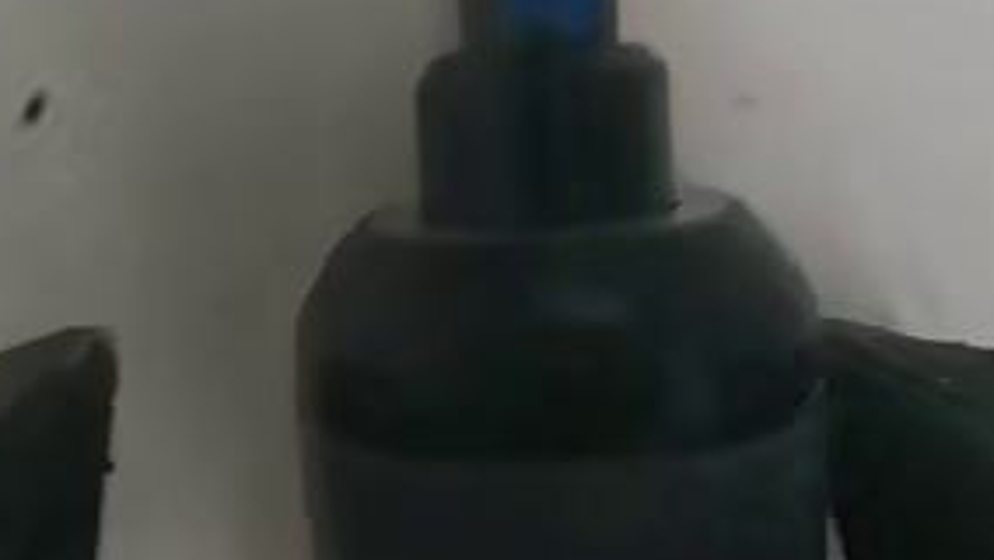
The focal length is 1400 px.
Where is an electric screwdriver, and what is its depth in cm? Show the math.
Pixel: (565, 554)
Endpoints: (306, 439), (824, 439)
Size in pixels = 824 - 306 = 518 px
Actual size ≈ 3.2 cm
Depth = focal length × actual size / size in pixels = 1400 × 3.2 / 518 = 8.6 cm
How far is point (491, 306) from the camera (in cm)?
8.1
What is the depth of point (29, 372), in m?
0.096
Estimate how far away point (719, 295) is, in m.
0.081
